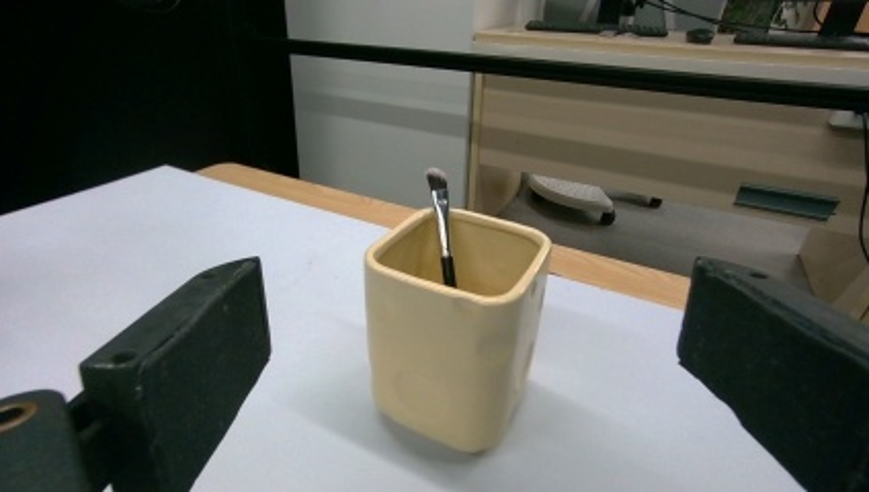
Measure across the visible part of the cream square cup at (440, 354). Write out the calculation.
Physical span ≈ 12.6 cm
Endpoints: (426, 434), (465, 212)
Span in pixels = √((465 − 426)² + (434 − 212)²) = 225 px
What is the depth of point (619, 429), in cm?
26.1
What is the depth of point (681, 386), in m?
0.292
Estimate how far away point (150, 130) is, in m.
1.371
